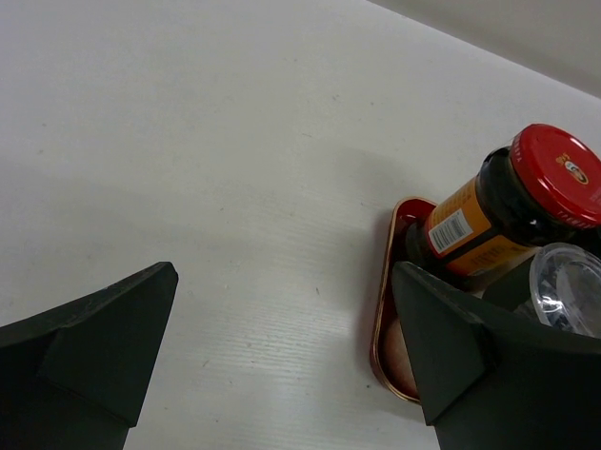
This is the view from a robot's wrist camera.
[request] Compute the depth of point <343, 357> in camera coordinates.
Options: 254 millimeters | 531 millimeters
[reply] 254 millimeters
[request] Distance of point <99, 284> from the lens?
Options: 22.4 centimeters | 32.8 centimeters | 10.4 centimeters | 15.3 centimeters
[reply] 22.4 centimeters
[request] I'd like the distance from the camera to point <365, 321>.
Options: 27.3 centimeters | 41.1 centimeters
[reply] 27.3 centimeters
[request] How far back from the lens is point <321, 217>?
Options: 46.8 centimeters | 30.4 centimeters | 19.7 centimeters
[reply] 30.4 centimeters
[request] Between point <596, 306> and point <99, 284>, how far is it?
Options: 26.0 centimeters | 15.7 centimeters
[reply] 26.0 centimeters
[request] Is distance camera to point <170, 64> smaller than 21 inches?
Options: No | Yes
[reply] Yes
